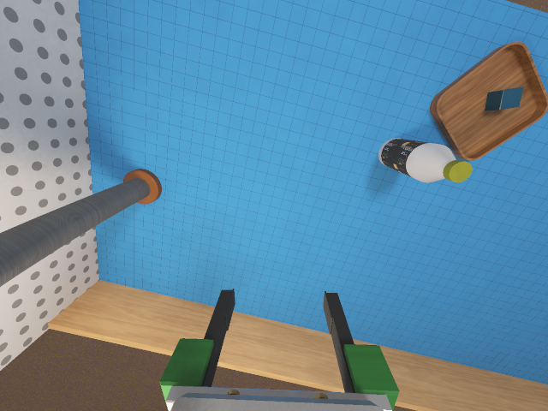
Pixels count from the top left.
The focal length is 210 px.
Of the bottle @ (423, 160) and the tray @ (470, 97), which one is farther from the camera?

The tray

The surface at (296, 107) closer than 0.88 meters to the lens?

Yes

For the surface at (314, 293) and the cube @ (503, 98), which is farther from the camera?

The surface at (314, 293)

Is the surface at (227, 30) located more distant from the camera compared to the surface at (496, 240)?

No

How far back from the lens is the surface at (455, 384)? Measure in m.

~0.659 meters

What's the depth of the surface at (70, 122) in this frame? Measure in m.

~0.467 meters

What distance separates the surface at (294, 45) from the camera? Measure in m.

~0.428 meters

